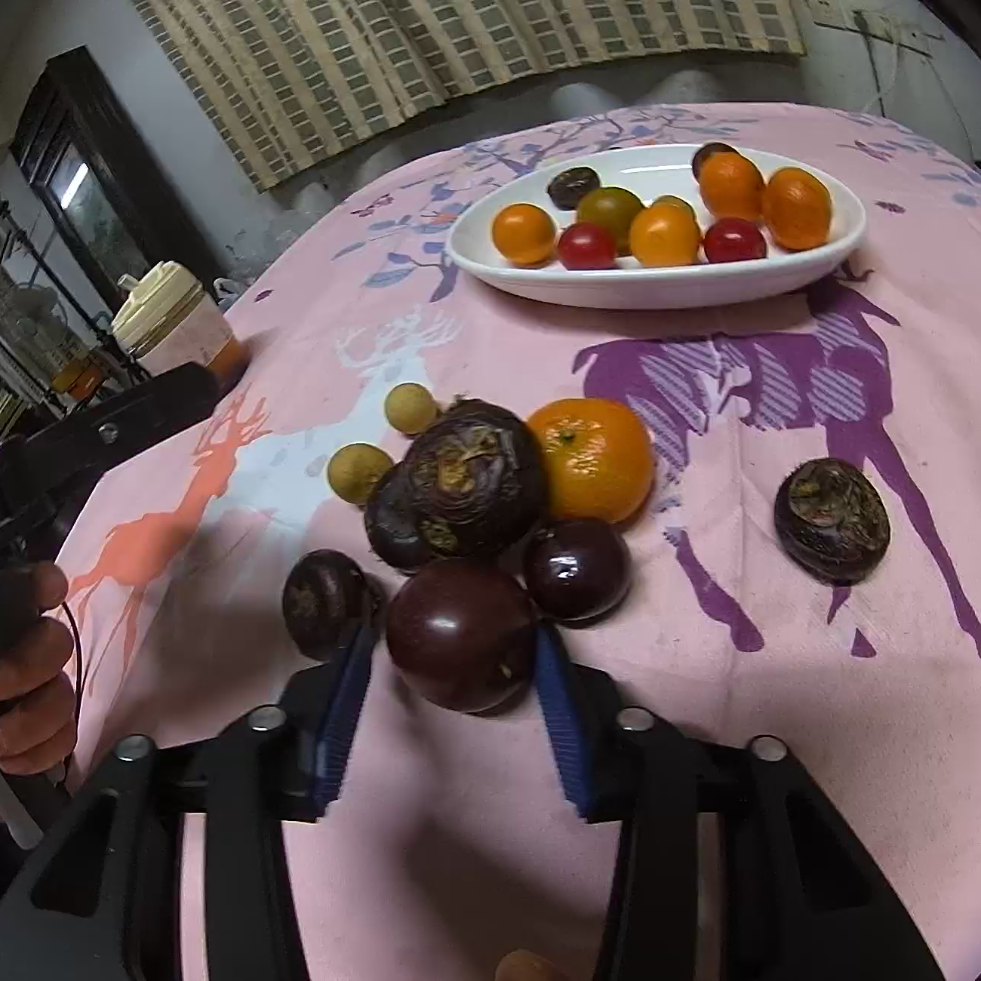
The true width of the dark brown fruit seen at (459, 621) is 1.4 in.
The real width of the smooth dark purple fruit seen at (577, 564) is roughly 1.1 in.
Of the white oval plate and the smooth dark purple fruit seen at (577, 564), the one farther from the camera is the white oval plate.
